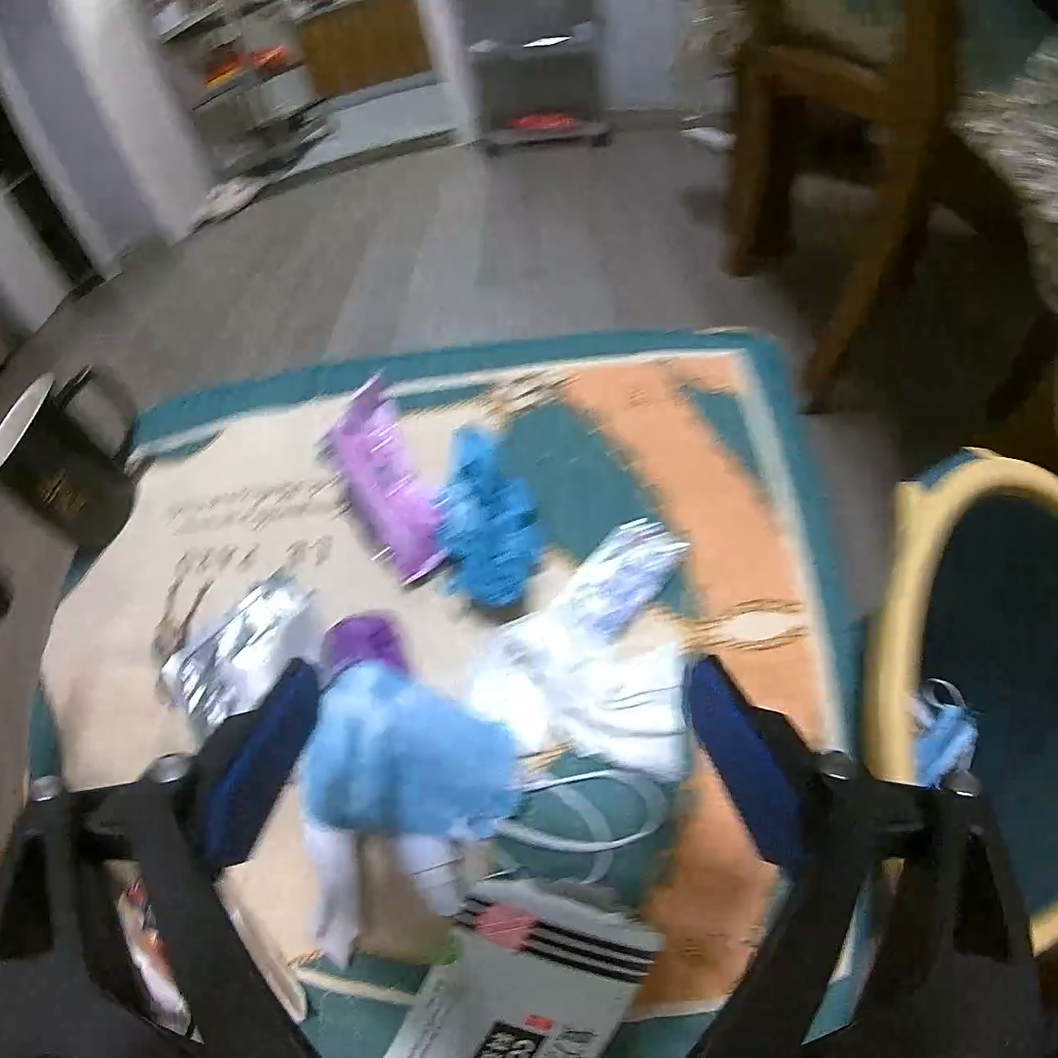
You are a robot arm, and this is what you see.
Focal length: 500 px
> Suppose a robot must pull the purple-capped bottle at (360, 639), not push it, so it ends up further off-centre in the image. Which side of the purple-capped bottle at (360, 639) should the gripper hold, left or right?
left
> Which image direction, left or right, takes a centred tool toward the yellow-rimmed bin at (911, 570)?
right
